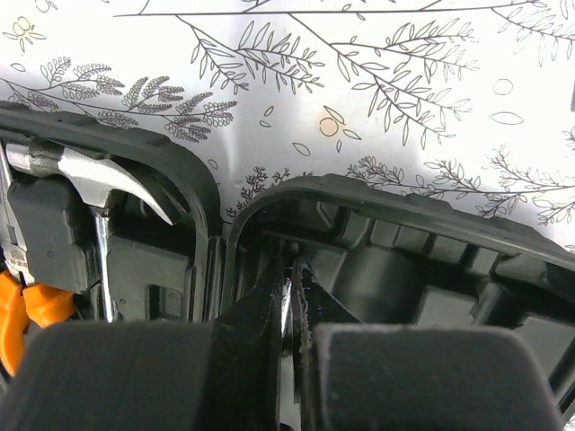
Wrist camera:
Query: What is the projected distance from the fingertips to the hammer at pixel column 101, row 181 along the approach direction? Give it in metres. Leave out the unit.
Result: 0.016
Query: how far sideways is the hammer at pixel column 101, row 181 from the tool tip
Give it in metres.
Result: 0.073 to the left
